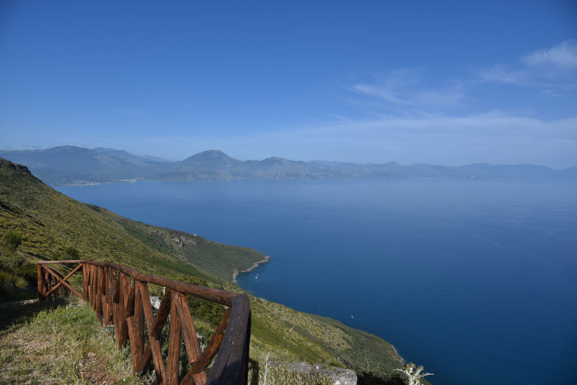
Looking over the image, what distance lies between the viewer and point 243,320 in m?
1.72

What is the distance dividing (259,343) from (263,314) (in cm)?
2706

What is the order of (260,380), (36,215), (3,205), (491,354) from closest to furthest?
(260,380) → (3,205) → (36,215) → (491,354)

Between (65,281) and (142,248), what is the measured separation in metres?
58.9

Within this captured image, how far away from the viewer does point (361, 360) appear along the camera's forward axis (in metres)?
42.8

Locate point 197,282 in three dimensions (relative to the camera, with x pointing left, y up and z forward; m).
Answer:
(9.48, -9.40, 27.78)

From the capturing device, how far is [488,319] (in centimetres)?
6462

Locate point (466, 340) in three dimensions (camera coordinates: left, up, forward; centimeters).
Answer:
(-3887, -3247, 5838)

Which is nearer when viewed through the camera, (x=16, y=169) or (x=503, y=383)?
(x=503, y=383)

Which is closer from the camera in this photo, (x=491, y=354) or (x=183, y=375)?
(x=183, y=375)

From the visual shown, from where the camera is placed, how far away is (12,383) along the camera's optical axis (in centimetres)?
307

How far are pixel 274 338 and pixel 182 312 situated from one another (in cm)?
3601

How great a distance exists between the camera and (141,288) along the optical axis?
10.5ft

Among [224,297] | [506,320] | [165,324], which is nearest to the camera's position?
[224,297]

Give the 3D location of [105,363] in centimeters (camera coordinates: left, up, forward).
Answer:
(247, -232, 361)

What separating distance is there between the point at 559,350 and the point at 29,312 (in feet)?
277

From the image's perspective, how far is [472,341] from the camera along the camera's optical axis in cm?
5819

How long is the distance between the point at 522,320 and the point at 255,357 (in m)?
86.3

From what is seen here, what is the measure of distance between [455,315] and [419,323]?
10.4 meters

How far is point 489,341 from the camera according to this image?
57.8m

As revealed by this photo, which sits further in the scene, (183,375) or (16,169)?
(16,169)

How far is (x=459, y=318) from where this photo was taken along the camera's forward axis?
6594 centimetres

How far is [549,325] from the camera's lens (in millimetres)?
62719
